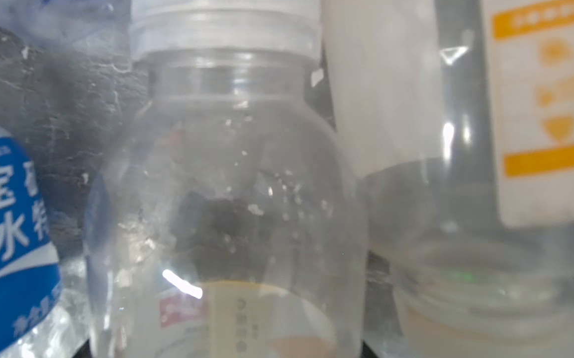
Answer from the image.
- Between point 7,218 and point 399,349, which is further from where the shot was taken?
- point 399,349
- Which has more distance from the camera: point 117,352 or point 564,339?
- point 564,339
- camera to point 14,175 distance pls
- 2.8 inches
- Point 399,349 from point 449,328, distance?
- 2.4 inches
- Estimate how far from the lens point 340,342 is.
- 3.0 inches
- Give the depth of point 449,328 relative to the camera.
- 3.3 inches
